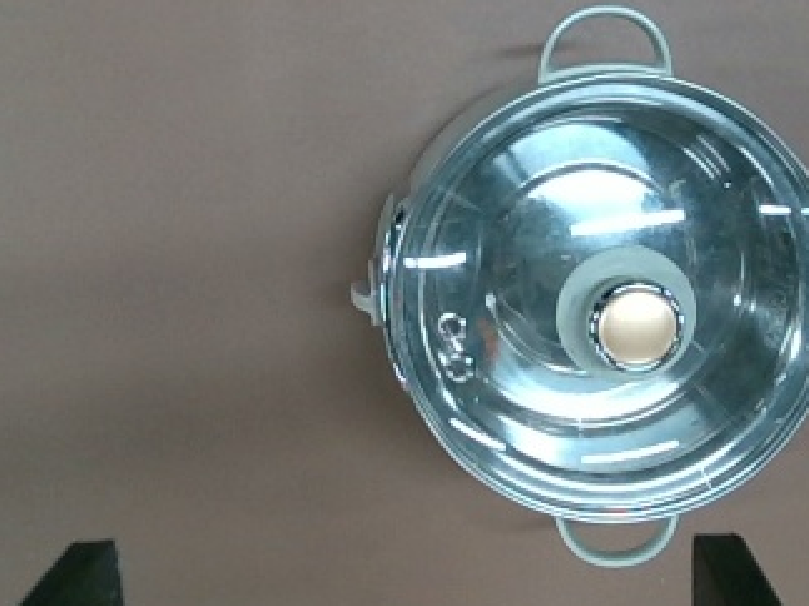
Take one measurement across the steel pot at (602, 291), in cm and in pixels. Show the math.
Physical span ≈ 23.9 cm
Edge pixels: (449, 451), (770, 131)
Span in the image = √((770 - 449)² + (451 - 131)²) = 453 px
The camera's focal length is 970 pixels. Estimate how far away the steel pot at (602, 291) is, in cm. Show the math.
Distance = focal length · physical span / span in the image = 970 · 23.9 / 453 = 51.2 cm
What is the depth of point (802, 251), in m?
0.531
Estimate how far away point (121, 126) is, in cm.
62.4
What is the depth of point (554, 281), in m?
0.609
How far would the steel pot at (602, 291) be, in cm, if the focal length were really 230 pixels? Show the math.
Distance = focal length · physical span / span in the image = 230 · 23.9 / 453 = 12.1 cm
